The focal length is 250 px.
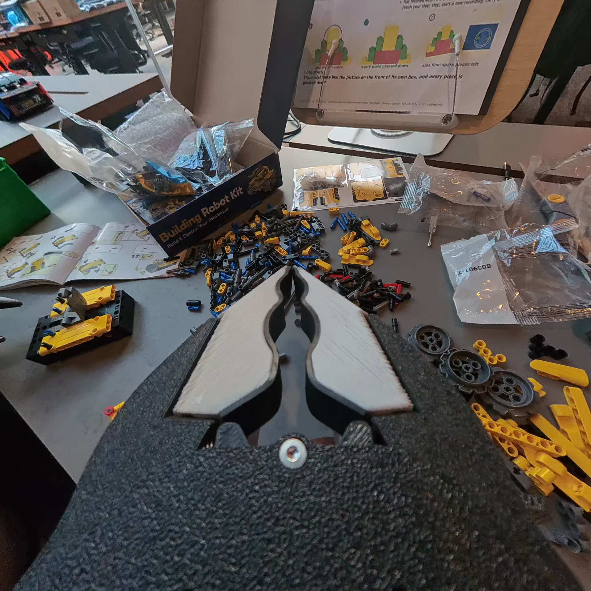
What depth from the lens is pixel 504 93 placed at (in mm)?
321

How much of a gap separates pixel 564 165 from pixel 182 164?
0.550 meters

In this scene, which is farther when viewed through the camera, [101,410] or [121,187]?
[121,187]

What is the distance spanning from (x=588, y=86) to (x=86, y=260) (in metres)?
2.824

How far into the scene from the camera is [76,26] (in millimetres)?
2175

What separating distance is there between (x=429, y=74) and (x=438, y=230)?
0.221 metres

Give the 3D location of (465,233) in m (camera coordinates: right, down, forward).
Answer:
(0.217, -0.079, 0.317)

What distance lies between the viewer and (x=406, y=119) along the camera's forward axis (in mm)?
362

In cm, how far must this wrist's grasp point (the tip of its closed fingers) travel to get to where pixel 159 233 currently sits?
26.9

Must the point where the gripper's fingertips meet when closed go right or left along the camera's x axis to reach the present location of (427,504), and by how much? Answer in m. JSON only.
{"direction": "right", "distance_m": 0.024}

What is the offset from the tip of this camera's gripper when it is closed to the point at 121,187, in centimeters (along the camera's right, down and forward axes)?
(-28.1, -16.0, 24.8)

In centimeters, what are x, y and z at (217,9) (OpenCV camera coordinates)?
(-14.1, -51.4, 44.5)

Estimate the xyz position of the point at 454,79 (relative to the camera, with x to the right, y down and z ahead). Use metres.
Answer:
(0.215, -0.291, 0.334)

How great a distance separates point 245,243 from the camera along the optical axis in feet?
1.179

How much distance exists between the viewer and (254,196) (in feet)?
1.334

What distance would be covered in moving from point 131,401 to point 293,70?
43.5 centimetres

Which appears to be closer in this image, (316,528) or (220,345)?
(316,528)

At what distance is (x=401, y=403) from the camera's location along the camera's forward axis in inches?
2.61

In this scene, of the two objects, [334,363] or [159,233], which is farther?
[159,233]

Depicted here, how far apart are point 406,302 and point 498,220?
0.154m

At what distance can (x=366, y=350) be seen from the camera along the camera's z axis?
0.082 metres

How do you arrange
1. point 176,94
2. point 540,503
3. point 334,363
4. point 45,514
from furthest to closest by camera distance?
point 176,94 > point 45,514 > point 540,503 > point 334,363

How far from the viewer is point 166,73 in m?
3.235

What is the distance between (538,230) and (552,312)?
8.8 cm

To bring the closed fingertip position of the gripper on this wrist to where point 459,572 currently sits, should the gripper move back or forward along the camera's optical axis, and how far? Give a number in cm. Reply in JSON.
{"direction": "back", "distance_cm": 11.5}

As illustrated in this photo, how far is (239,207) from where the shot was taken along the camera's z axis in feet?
1.309

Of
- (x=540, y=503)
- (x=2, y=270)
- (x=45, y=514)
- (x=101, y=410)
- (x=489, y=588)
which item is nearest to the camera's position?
(x=489, y=588)
